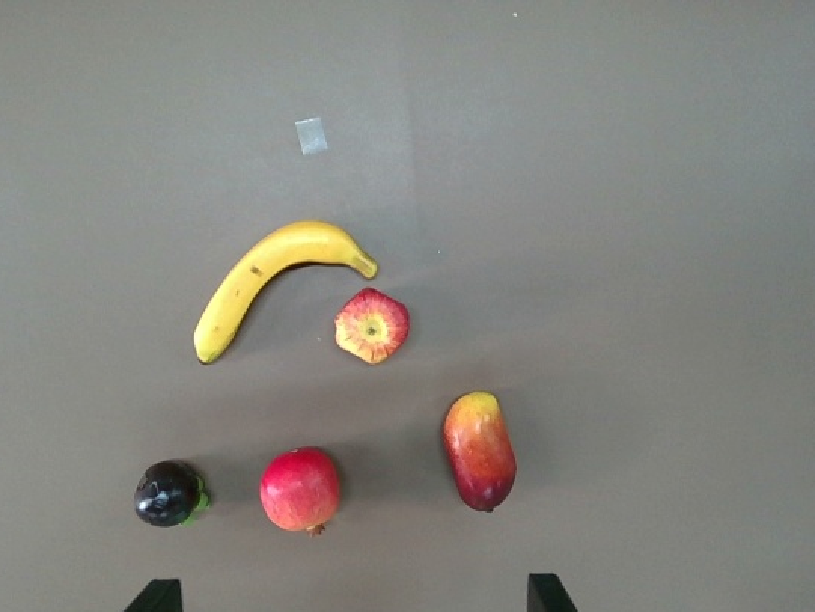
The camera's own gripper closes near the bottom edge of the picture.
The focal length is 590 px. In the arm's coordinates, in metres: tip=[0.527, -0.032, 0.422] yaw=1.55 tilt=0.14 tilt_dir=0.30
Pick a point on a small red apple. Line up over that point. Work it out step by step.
Small red apple: pixel (372, 326)
Where the gripper would land: (366, 349)
Offset right in the image ≈ 0.007 m
Offset up in the image ≈ 0.019 m
Image right, in the arm's axes = (cos(yaw), sin(yaw)) = (cos(1.55), sin(1.55)) = (0.021, 1.000)
Image up, in the arm's axes = (-sin(yaw), cos(yaw)) = (-1.000, 0.021)
Move = offset right × image right + offset up × image up = 0.007 × (0.021, 1.000) + 0.019 × (-1.000, 0.021) = (-0.019, 0.007) m
New position = tip + move = (0.527, -0.032) + (-0.019, 0.007) = (0.508, -0.025) m
Distance to move = √((-0.019)² + 0.007²) = 0.02025 m
Lined up to begin with (within 0.02 m)? 0.02025 ≥ 0.02, so no
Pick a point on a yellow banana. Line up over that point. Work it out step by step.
Yellow banana: pixel (252, 276)
Where the gripper would land: (366, 349)
Offset right in the image ≈ -0.101 m
Offset up in the image ≈ 0.065 m
Image right, in the arm's axes = (cos(yaw), sin(yaw)) = (cos(1.55), sin(1.55)) = (0.021, 1.000)
Image up, in the arm's axes = (-sin(yaw), cos(yaw)) = (-1.000, 0.021)
Move = offset right × image right + offset up × image up = -0.101 × (0.021, 1.000) + 0.065 × (-1.000, 0.021) = (-0.067, -0.100) m
New position = tip + move = (0.527, -0.032) + (-0.067, -0.100) = (0.460, -0.132) m
Distance to move = √((-0.067)² + (-0.100)²) = 0.120 m
Lined up to begin with (within 0.02 m)? 0.120 ≥ 0.02, so no
